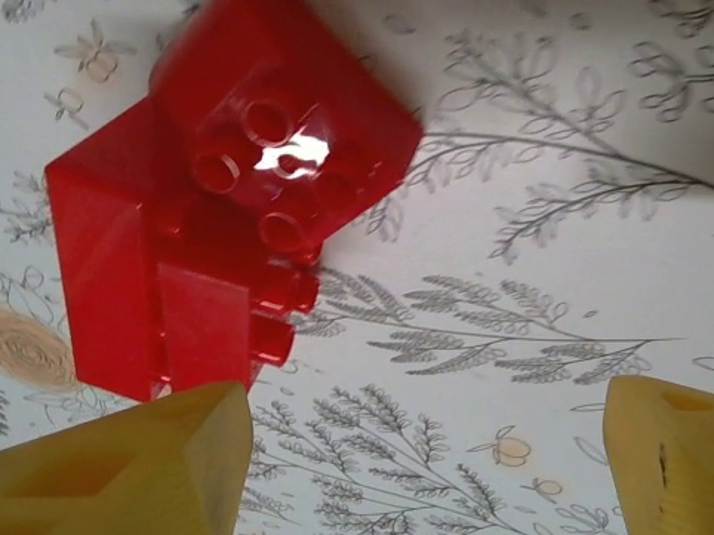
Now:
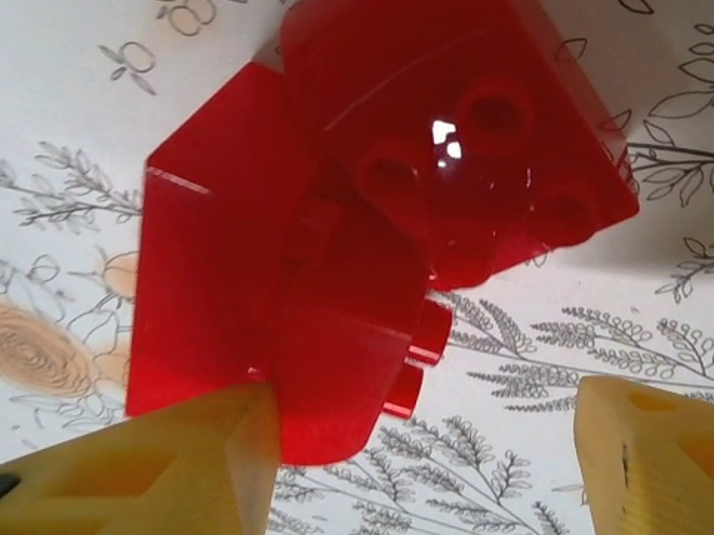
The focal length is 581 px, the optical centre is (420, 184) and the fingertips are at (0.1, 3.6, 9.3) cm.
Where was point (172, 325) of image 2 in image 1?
[88, 301]
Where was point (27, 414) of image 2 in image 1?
[39, 411]
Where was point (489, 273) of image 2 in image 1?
[313, 238]
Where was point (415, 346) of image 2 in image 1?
[268, 301]
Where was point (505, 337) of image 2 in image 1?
[386, 307]
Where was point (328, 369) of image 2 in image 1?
[200, 324]
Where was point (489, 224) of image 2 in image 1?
[298, 198]
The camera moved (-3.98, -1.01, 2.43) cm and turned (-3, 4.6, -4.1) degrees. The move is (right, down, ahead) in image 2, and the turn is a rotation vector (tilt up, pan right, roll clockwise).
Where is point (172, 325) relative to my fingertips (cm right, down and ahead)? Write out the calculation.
Same point in image 1: (88, 301)
Lens distortion: small
Corrected for the turn = (88, 301) rotated by (3, -4.6, 4.1) degrees = (19, 248)
Parallax in x = 19 - 172 = -153 px
Pixels from centre = 19 - 420 = -401 px
Depth = (focal length * move right - pixels from centre * move ahead) / parallax = (581 * (-3.98) - (-401) * 2.43) / (-153) = (-2312.38 - (-974.43)) / (-153) = -1337.95 / (-153) = 8.7 cm
Right of the camera = (x - centre x) * depth / focal length = (172 - 420) * 8.7 / 581 = -3.7 cm
Down from the camera = (y - centre y) * depth / focal length = (325 - 184) * 8.7 / 581 = 2.1 cm
Offset = (right, down, depth) - fingertips = (-3.7, 2.1, 8.7) - (0.1, 3.6, 9.3) = (-3.8, -1.5, -0.6) cm
Between the fingers? maybe
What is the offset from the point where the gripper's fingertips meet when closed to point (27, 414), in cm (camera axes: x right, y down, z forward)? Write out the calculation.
Same point in image 1: (39, 411)
Lens distortion: small
Corrected for the turn = (39, 411) rotated by (3, -4.6, 4.1) degrees = (-39, 359)
Parallax in x = -39 - 27 = -66 px
Pixels from centre = -39 - 420 = -459 px
Depth = (focal length * move right - pixels from centre * move ahead) / parallax = (581 * (-3.98) - (-459) * 2.43) / (-66) = (-2312.38 - (-1115.37)) / (-66) = -1197.01 / (-66) = 18.1 cm
Right of the camera: about -12.5 cm
Down from the camera: about 7.2 cm
Offset = (right, down, depth) - fingertips = (-12.5, 7.2, 18.1) - (0.1, 3.6, 9.3) = (-12.6, 3.6, 8.8) cm
Between the fingers? no
